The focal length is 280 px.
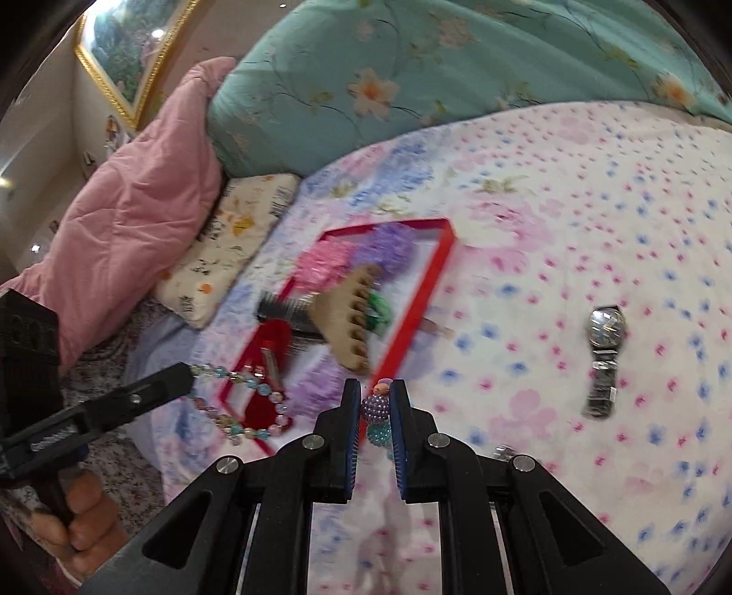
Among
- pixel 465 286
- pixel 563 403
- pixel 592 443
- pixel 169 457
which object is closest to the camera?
pixel 592 443

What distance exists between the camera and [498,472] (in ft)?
0.219

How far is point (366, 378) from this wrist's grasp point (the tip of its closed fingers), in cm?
12.6

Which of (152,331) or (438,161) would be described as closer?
(438,161)

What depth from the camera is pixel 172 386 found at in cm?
12.4

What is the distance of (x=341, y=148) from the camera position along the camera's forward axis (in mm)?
533

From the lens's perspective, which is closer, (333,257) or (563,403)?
(563,403)

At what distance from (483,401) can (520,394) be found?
2.9 centimetres

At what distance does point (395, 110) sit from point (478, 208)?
0.920ft

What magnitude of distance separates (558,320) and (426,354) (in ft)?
0.387

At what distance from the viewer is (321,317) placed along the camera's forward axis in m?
0.269

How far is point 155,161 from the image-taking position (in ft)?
1.526

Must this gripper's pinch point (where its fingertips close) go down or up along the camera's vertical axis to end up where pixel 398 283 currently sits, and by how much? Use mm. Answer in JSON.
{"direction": "up", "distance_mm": 69}

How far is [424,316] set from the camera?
0.264 meters

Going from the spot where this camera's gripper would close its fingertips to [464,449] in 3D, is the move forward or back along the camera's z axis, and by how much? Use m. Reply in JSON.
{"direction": "back", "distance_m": 0.053}

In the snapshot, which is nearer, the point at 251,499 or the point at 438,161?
the point at 251,499

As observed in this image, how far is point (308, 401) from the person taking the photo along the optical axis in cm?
24.8

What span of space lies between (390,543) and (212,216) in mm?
833

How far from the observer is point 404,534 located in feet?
0.512

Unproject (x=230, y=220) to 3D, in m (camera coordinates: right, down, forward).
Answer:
(-0.383, -0.254, 0.664)

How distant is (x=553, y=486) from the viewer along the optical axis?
0.177 feet

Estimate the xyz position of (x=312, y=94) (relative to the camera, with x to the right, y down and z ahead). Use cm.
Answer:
(-11.8, -43.8, 42.8)

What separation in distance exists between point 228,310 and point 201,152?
464 millimetres

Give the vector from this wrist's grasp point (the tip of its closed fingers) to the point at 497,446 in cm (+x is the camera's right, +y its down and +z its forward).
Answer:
(8.8, 5.7, 4.1)

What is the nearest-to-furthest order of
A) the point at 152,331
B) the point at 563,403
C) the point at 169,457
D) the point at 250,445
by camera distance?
the point at 563,403 → the point at 250,445 → the point at 169,457 → the point at 152,331

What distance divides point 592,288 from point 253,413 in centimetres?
34.6

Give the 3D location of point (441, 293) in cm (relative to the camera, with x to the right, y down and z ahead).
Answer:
(6.7, -2.0, 26.6)
